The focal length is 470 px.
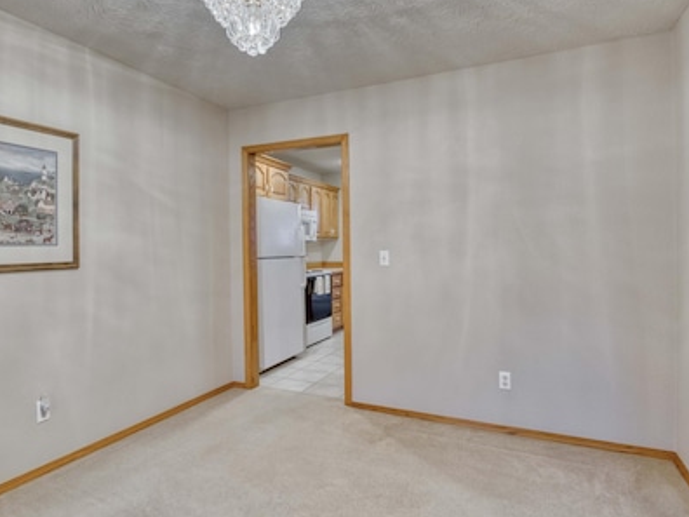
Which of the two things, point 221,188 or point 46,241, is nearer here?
point 46,241

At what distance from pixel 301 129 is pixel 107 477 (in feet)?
8.79

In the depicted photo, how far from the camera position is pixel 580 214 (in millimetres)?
2945

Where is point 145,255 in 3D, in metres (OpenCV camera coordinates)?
(-1.36, -0.03, 3.04)

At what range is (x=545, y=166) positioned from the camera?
3.01 meters

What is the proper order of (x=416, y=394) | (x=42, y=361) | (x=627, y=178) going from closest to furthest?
(x=42, y=361), (x=627, y=178), (x=416, y=394)

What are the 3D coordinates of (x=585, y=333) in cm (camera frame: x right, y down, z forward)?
(142, 44, 295)

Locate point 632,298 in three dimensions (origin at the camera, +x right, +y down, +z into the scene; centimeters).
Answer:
(164, 23, 286)

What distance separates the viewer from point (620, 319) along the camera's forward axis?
9.45ft

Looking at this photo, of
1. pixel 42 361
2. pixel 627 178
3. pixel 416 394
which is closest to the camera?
pixel 42 361

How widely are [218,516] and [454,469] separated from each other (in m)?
1.27

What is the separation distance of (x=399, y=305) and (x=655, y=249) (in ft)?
5.02

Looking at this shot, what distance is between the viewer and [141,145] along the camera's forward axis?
9.89 feet

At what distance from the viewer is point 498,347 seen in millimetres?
3132

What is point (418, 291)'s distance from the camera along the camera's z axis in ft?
10.9

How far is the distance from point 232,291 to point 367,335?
1.26 meters

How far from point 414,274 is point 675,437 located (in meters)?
1.68

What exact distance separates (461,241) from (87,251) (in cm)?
237

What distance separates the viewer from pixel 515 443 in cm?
297

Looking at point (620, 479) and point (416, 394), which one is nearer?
point (620, 479)

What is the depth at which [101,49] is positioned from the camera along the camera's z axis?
263cm

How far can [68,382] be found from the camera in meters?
2.53

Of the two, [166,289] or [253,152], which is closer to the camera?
[166,289]
